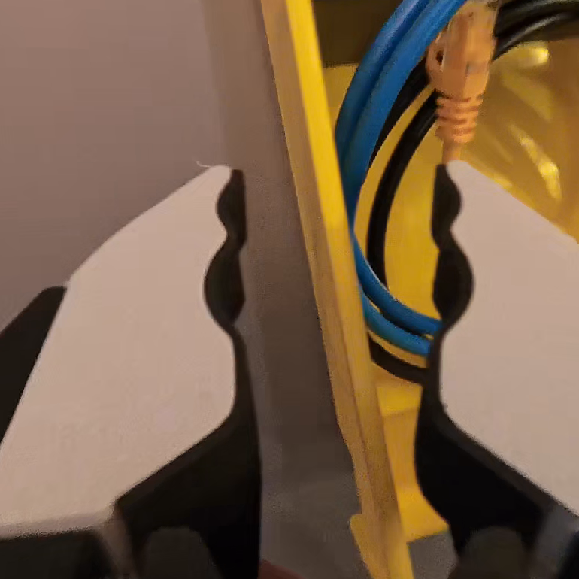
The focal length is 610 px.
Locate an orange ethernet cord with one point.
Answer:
(460, 72)

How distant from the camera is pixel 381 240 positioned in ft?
0.626

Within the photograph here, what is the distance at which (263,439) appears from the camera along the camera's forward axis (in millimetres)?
226

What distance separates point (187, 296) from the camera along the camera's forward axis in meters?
0.092

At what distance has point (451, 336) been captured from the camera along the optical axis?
0.082 m
